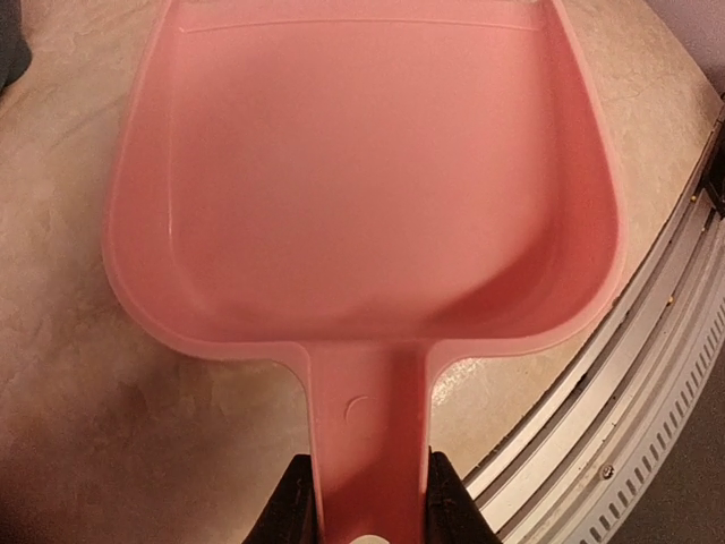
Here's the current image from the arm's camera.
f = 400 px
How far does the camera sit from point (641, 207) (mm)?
267 mm
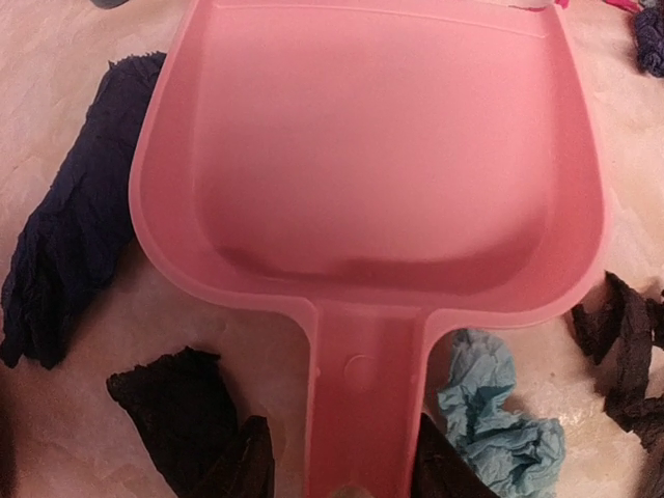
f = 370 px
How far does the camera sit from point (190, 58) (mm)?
112 mm
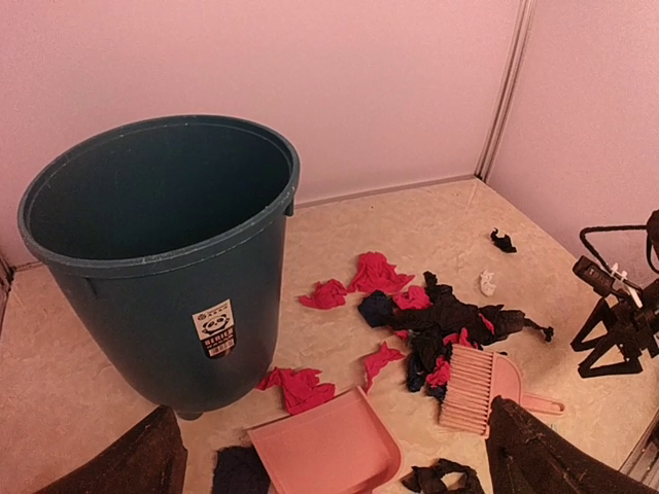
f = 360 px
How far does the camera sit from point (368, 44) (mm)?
602 mm
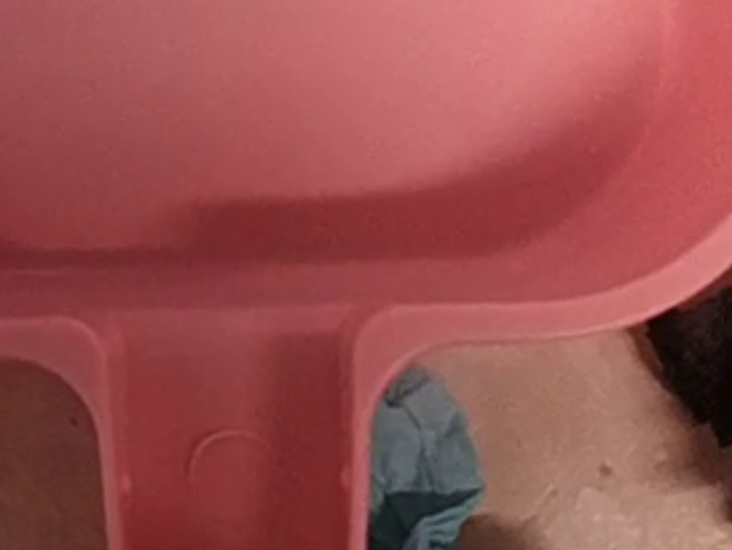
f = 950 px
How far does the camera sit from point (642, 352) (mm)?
128 mm
